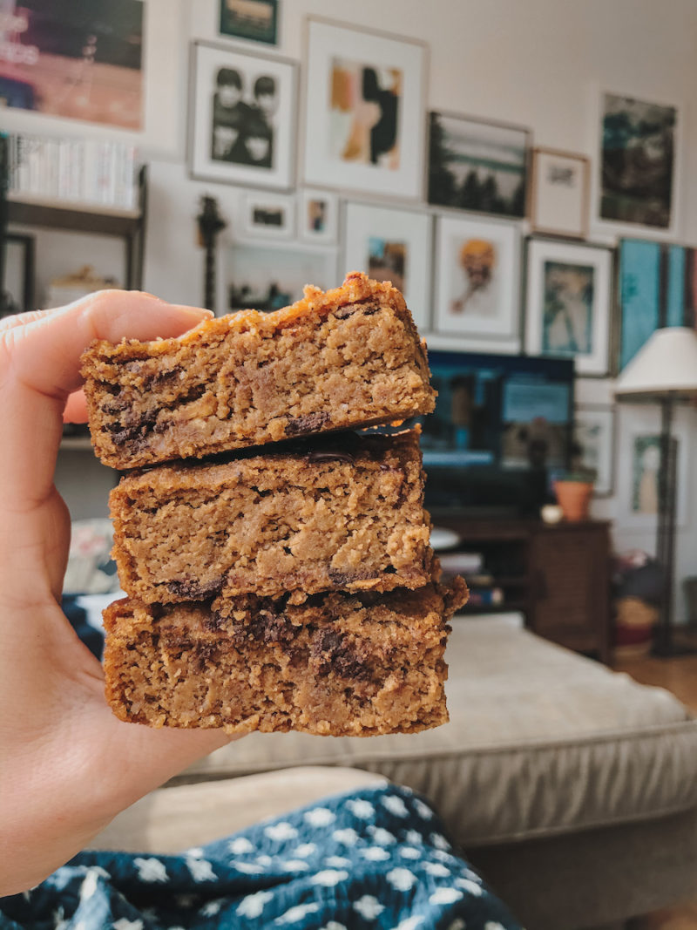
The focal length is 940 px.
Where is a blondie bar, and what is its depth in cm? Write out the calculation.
Location: (260, 378)
Endpoints: (91, 412), (422, 345)
Size in pixels = sqrt((422 - 91)**2 + (412 - 345)**2) = 338 px
Physical size ~ 6.5 cm
Depth = focal length * physical size / size in pixels = 940 * 6.5 / 338 = 18.1 cm
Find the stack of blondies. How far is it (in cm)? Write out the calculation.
Location: (273, 523)
Endpoints: (261, 315), (287, 727)
Size in pixels = sqrt((287 - 261)**2 + (727 - 315)**2) = 413 px
Physical size ~ 8.0 cm
Depth = focal length * physical size / size in pixels = 940 * 8.0 / 413 = 18.2 cm
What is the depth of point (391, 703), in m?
0.18
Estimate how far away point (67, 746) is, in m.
0.19
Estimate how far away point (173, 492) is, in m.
0.18
